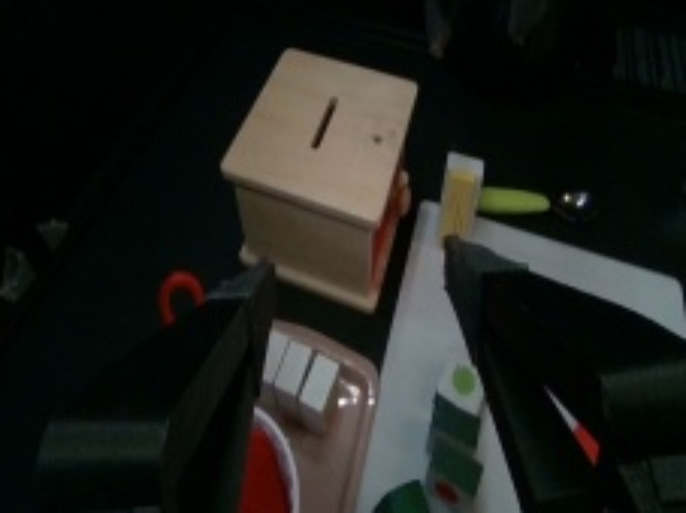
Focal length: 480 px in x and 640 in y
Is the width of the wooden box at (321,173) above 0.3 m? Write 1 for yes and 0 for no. 0
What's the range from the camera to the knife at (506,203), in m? 0.501
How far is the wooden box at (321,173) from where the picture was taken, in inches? 15.8
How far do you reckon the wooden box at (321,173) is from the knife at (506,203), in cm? 21.5
